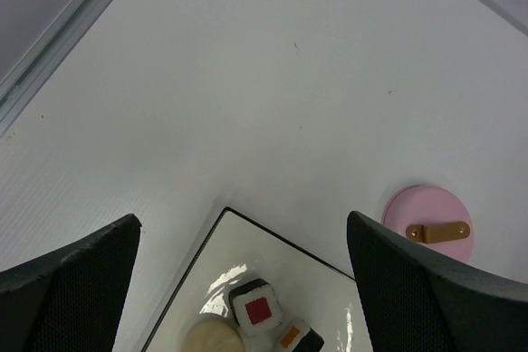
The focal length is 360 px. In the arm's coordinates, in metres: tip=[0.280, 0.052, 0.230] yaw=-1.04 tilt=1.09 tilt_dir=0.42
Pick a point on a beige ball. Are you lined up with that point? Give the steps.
Beige ball: pixel (213, 347)
Going straight down, the gripper lands at: (195, 236)
Gap right in the image ≈ 0.014 m
Gap up in the image ≈ -0.096 m
Image right, in the arm's axes = (cos(yaw), sin(yaw)) = (cos(-1.04), sin(-1.04)) = (0.506, -0.862)
Image up, in the arm's axes = (-sin(yaw), cos(yaw)) = (0.862, 0.506)
Move = gap right × image right + gap up × image up = 0.014 × (0.506, -0.862) + (-0.096) × (0.862, 0.506) = (-0.076, -0.061) m
Target = tip + move = (0.280, 0.052) + (-0.076, -0.061) = (0.204, -0.009) m
Length of the move = √((-0.076)² + (-0.061)²) = 0.097 m
Lined up (within 0.02 m)? 0.097 ≥ 0.02, so no
